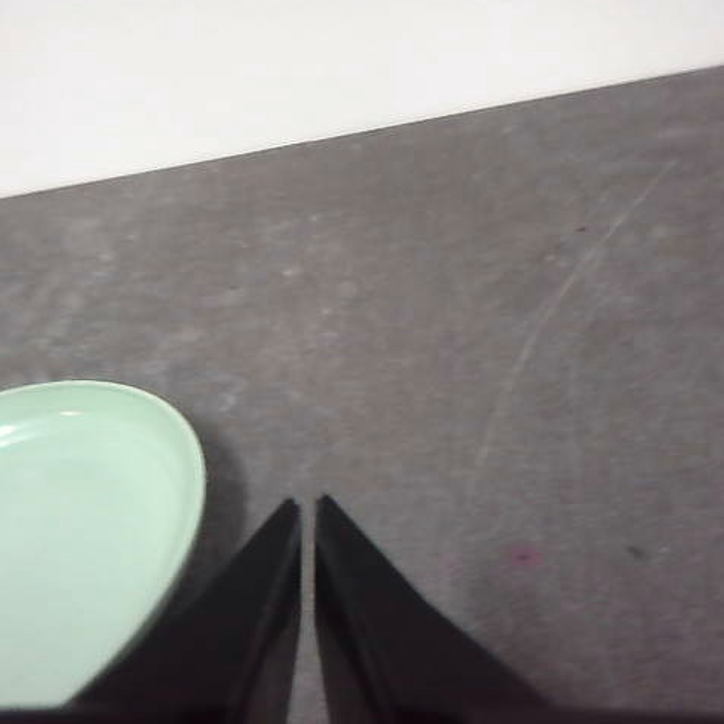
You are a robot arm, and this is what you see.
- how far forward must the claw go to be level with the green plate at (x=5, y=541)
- 146 millimetres
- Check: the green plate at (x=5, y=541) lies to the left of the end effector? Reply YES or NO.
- YES
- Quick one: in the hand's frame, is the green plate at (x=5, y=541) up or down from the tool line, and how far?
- 111 millimetres down
